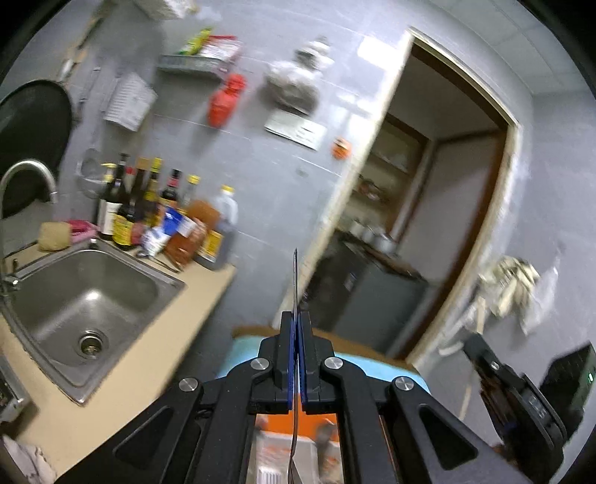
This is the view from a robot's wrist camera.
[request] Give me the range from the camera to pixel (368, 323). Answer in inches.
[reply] 50.5 in
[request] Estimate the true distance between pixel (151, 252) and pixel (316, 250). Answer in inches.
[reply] 20.6 in
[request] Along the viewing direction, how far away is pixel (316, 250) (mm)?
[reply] 771 mm
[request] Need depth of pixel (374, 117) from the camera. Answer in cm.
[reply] 62.9 cm
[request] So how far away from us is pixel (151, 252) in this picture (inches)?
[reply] 22.5 in
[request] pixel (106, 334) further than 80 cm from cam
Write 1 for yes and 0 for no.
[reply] 0
